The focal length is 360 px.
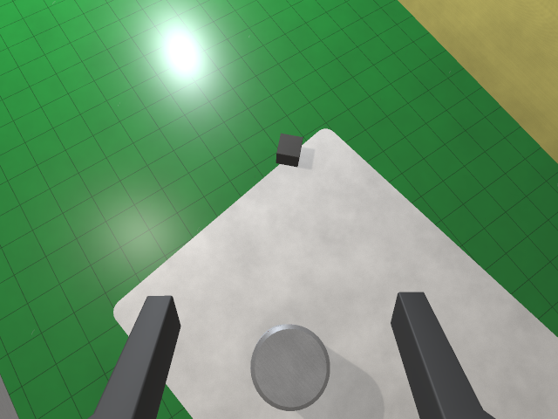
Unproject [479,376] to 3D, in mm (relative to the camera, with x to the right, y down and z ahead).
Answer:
(243, 202, 434)

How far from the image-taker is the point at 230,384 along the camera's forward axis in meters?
0.422

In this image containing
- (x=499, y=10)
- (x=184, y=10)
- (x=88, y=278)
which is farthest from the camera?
(x=184, y=10)

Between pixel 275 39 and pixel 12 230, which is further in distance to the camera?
pixel 275 39

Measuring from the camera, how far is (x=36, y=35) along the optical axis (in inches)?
22.22

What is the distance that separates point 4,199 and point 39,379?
238 mm

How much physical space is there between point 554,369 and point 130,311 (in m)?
0.525

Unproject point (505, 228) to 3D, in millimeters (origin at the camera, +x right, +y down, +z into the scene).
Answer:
(310, 26, 493)

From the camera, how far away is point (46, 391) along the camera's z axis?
414mm

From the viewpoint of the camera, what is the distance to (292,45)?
0.575 metres

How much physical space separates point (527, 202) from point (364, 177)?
9.06 inches

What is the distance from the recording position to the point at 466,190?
50.8 cm

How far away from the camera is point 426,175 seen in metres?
0.513

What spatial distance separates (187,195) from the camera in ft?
1.615

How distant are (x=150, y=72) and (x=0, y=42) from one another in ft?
0.791

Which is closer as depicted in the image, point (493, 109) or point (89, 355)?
point (89, 355)

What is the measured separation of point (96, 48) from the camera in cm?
56.1
